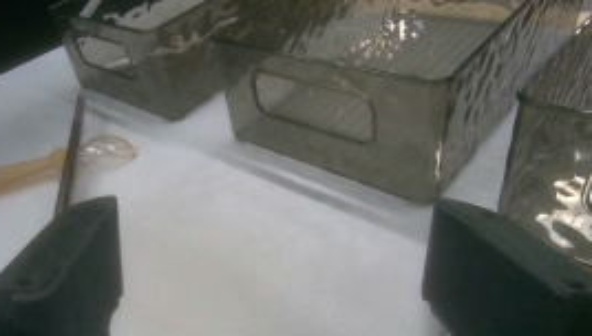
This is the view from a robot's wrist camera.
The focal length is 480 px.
From the viewpoint of this photo, the point at (555, 306) is 7.0 cm away.
In the depth comparison of the point at (376, 7) and the point at (442, 184), the closer one is the point at (442, 184).
Judging by eye, the point at (213, 319) is 22.4 cm from the camera.
The depth at the point at (491, 308) is 8.3 cm.
Between the point at (208, 69) and the point at (237, 91), the more distant from the lens is the point at (208, 69).
The point at (237, 91) lies at a distance from the point at (491, 308) of about 25.5 cm.
In the real scene, the point at (442, 184) and the point at (376, 7) are separated by 24.4 cm, point to point.
